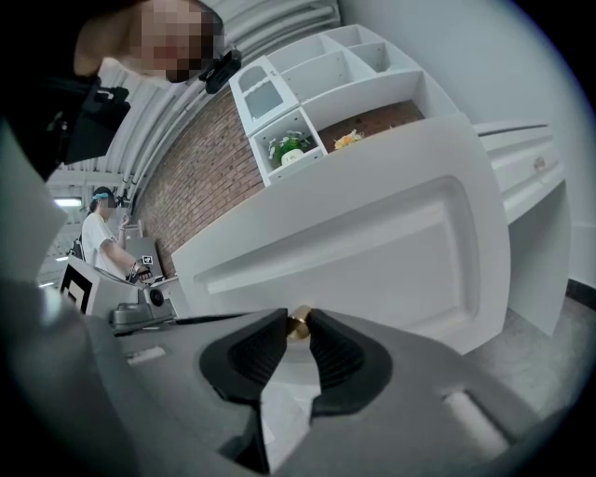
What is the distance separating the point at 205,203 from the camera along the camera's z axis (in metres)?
1.136

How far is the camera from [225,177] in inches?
40.78

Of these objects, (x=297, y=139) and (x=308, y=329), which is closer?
(x=308, y=329)

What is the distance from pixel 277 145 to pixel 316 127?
29.9 cm

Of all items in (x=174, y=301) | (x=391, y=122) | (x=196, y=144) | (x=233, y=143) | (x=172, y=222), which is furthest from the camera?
(x=172, y=222)

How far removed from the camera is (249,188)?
97.8 cm

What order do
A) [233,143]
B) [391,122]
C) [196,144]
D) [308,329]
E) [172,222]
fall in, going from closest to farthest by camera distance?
[308,329]
[391,122]
[233,143]
[196,144]
[172,222]

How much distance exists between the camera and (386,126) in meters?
0.646

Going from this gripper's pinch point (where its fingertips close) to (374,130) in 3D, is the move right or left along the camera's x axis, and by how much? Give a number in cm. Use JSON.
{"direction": "right", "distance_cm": 47.5}

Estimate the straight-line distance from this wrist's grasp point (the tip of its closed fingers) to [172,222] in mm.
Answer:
1970

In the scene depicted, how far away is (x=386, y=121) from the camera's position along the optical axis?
641 mm

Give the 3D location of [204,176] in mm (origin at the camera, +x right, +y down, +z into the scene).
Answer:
(-884, -591, 1114)

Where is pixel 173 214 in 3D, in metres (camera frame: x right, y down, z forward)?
(-1.478, -0.291, 1.332)

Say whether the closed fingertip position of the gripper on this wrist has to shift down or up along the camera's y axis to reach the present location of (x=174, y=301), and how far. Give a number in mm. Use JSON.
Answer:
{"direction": "down", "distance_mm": 259}

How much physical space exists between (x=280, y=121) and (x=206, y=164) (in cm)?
97.3

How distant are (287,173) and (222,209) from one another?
2.477 feet

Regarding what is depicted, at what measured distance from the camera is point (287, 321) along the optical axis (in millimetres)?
100

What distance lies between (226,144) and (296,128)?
769 mm

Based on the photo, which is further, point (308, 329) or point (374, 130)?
point (374, 130)

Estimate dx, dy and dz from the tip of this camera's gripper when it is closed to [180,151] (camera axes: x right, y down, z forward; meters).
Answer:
(-1.422, -1.117, 1.126)

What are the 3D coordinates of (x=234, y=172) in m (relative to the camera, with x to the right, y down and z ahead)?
(-0.513, -0.532, 1.006)

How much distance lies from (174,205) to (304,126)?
5.430 feet

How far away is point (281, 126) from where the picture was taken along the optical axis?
574 millimetres

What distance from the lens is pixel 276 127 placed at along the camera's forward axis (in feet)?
1.869

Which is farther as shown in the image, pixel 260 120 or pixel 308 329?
pixel 260 120

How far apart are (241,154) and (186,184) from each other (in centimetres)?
78.2

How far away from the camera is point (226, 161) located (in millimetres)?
1020
